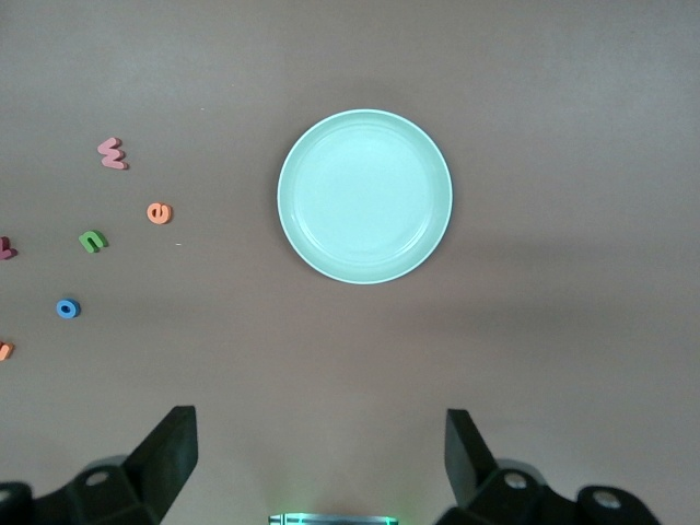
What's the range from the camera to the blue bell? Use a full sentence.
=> I don't see any blue bell in this image.
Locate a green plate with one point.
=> [364, 197]
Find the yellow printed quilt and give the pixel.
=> I can't spot any yellow printed quilt.
